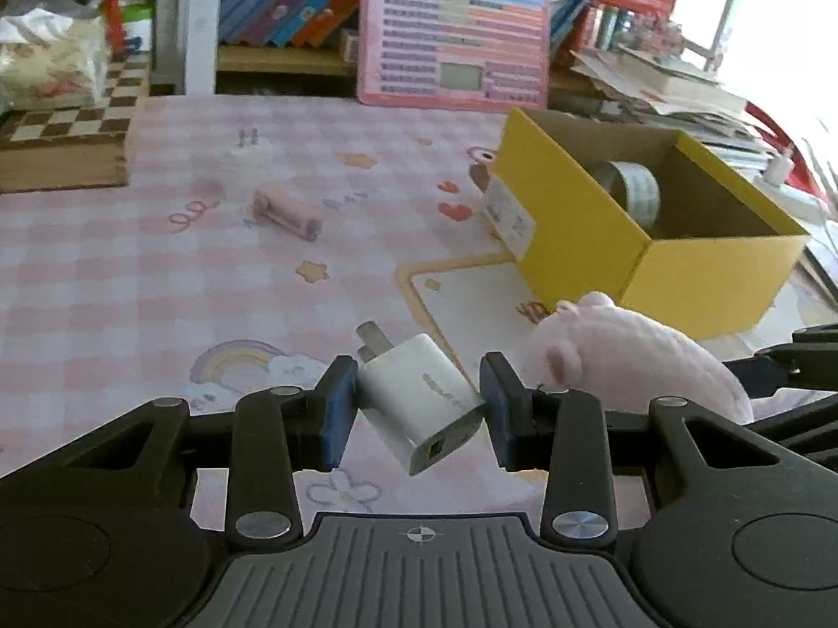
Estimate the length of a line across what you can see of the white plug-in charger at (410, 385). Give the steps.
Real span ~ 2.6 cm
Edge pixels: (368, 418), (448, 357)
Span in pixels = sqrt((448 - 368)**2 + (418 - 357)**2) = 101 px
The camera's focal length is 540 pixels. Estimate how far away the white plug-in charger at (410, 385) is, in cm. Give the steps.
Depth = focal length * real span / span in pixels = 540 * 2.6 / 101 = 13.9 cm
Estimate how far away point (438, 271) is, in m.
0.455
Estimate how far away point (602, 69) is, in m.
0.859
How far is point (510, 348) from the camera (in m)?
0.396
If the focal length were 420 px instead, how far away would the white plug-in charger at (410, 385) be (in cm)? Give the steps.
Depth = focal length * real span / span in pixels = 420 * 2.6 / 101 = 10.8 cm
